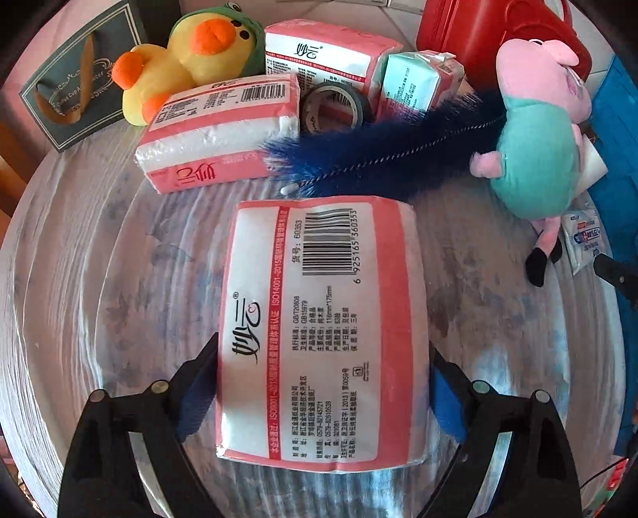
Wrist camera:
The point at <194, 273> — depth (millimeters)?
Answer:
The point at <194, 273> is at a depth of 140 millimeters.
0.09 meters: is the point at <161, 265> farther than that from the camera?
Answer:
Yes.
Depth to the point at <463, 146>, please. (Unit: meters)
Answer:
The distance from the camera to the point at <463, 146> is 0.149 meters.
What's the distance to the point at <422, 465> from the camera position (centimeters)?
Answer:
Along the camera's viewing axis, the point at <422, 465> is 10.3 centimeters out.
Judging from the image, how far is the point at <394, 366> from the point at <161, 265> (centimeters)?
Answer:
Taking depth into account, the point at <394, 366> and the point at <161, 265> are 15.0 centimeters apart.
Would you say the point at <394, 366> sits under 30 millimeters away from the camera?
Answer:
No.
